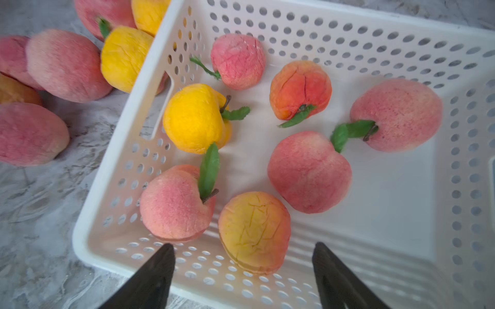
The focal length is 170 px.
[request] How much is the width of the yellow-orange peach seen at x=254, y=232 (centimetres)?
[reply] roughly 6.3 cm
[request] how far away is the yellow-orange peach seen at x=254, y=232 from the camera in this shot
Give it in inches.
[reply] roughly 5.5 in
